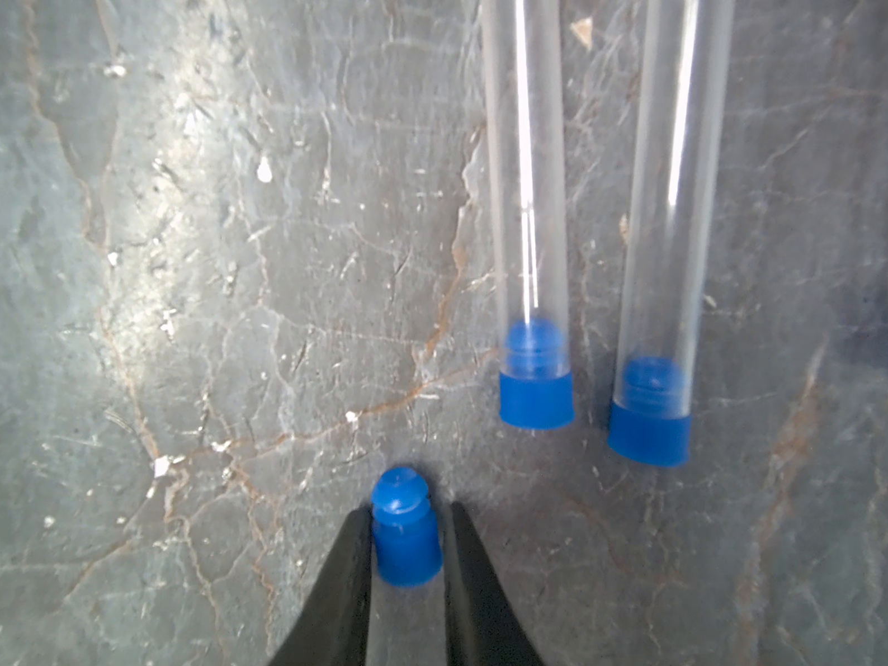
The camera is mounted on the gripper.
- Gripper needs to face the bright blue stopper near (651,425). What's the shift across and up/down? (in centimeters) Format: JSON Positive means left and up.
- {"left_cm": -5.6, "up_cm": 3.1}
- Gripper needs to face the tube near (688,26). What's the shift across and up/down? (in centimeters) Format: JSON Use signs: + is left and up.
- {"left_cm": -6.3, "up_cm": 10.6}
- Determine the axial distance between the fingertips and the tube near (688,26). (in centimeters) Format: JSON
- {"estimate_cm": 4.1}
